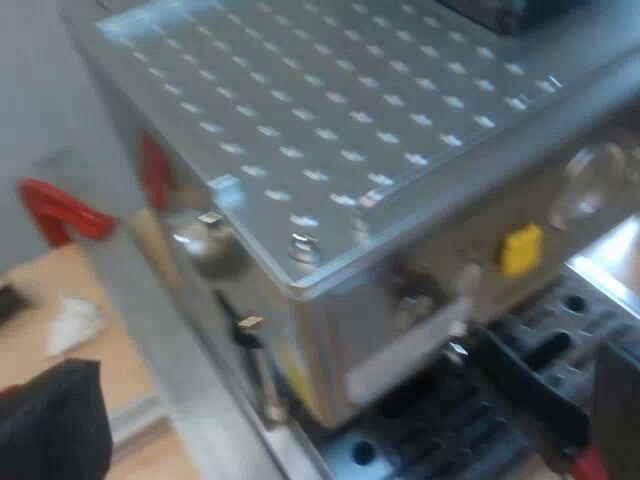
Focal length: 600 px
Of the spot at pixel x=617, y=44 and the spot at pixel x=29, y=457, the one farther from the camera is the spot at pixel x=617, y=44.
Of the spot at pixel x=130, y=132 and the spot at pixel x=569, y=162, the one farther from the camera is the spot at pixel x=130, y=132.
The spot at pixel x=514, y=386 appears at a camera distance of 31 centimetres.
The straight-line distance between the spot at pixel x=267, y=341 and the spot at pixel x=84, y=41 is 18 centimetres.
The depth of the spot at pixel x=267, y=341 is 29 centimetres.
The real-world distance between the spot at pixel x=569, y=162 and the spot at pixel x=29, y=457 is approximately 23 centimetres.
